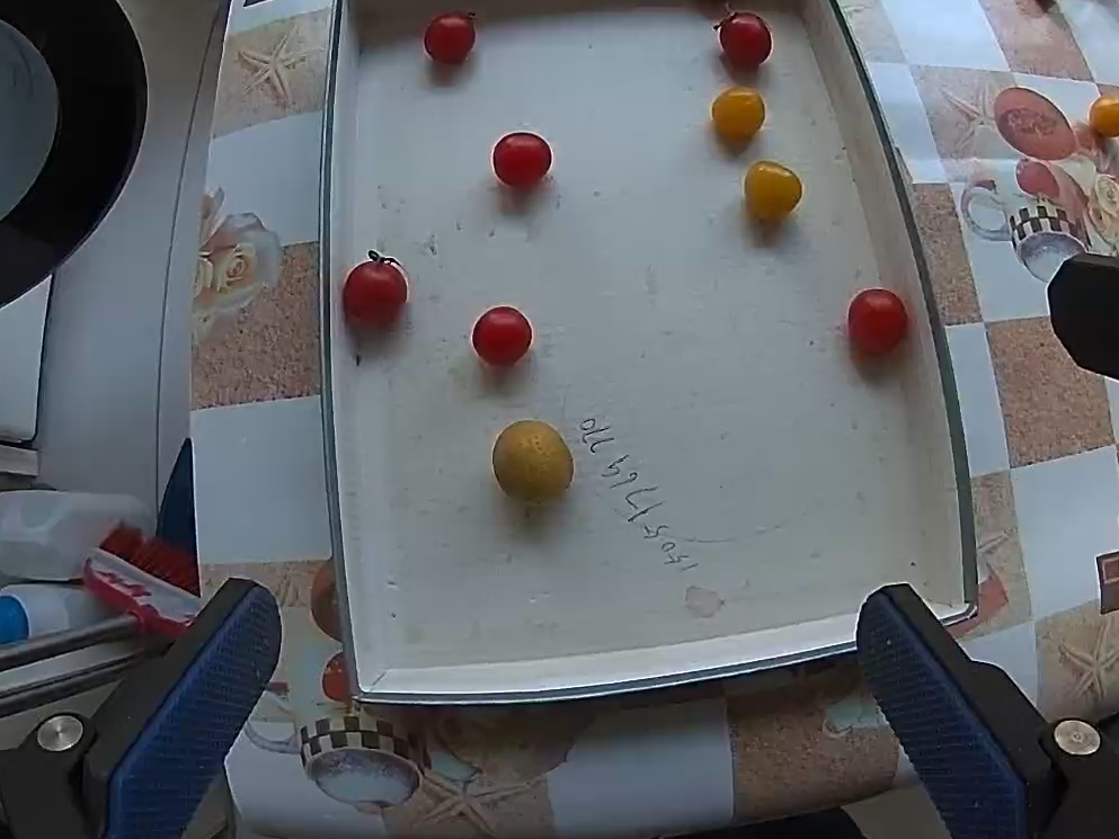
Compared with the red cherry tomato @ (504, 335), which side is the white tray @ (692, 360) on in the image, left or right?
Right.
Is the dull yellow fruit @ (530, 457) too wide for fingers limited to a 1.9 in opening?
No.
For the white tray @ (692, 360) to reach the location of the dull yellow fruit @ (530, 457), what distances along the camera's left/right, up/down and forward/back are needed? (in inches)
Left by 2 in, down by 1 in, back by 1 in.
